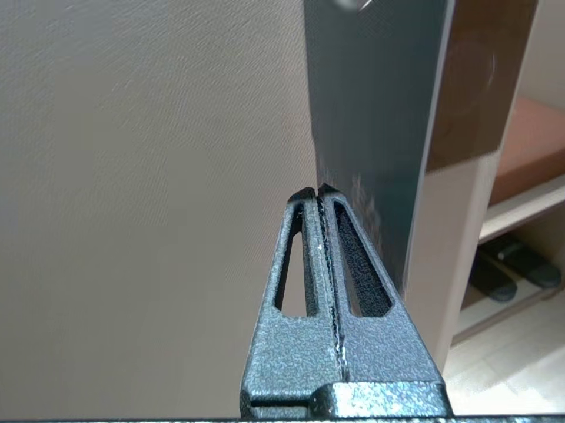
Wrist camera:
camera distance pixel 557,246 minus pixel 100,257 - 80.9 cm.
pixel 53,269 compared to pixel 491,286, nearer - Pixel 53,269.
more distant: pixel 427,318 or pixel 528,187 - Pixel 528,187.
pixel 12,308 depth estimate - 20.9 cm.
